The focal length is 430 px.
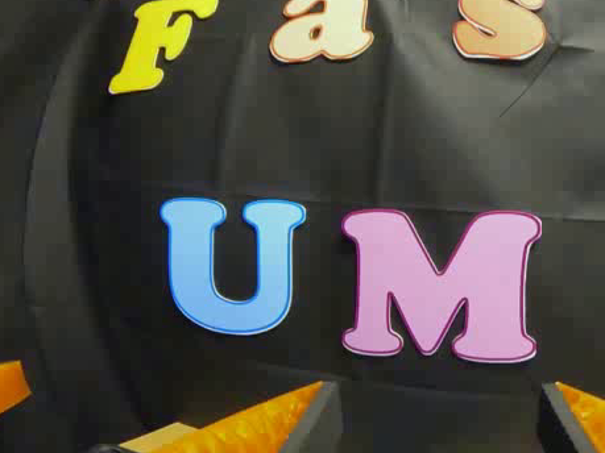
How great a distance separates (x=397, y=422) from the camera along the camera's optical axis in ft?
2.425

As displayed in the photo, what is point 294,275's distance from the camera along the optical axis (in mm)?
811

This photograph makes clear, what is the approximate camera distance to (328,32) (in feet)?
2.881

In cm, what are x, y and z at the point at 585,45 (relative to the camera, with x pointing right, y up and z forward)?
(59.3, 46.2, 68.8)

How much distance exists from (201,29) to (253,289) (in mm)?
735

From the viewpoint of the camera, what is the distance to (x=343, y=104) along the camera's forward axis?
0.829 m

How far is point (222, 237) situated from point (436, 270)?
434mm

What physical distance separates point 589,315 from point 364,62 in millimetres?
739

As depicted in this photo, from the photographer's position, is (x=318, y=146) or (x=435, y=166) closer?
(x=435, y=166)

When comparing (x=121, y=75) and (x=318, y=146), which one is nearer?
(x=318, y=146)

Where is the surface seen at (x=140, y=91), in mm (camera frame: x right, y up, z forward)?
(-440, 366, 977)

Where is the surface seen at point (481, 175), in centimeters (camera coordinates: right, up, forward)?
(32.2, 10.5, 70.8)

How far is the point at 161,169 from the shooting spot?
911 millimetres

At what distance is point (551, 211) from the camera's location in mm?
655

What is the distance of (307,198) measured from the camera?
0.820 metres

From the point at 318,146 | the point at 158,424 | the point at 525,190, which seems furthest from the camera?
the point at 158,424

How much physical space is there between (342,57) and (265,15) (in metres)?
0.263

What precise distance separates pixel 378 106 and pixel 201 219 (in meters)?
0.449

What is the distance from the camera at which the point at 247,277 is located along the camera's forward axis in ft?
2.749

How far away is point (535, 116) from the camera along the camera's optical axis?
69.6 centimetres

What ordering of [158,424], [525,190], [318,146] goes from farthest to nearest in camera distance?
[158,424] > [318,146] > [525,190]

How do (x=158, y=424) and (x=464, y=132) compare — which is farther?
(x=158, y=424)

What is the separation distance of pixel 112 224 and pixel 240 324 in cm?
40.6
